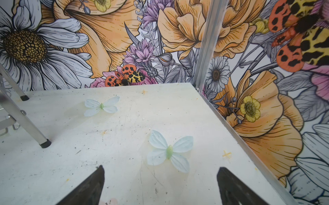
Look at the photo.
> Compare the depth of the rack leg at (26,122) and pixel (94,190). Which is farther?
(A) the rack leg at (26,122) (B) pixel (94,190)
(A) the rack leg at (26,122)
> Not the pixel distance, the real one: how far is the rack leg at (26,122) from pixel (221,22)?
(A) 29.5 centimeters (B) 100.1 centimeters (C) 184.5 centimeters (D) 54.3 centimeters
(D) 54.3 centimeters
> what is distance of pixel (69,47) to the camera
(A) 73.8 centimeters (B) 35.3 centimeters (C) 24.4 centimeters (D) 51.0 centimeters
(B) 35.3 centimeters
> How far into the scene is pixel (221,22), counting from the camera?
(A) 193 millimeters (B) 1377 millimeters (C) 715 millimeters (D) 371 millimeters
(D) 371 millimeters
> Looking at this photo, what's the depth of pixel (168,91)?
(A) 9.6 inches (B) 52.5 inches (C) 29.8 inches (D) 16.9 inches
(D) 16.9 inches
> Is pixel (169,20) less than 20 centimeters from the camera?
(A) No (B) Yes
(A) No
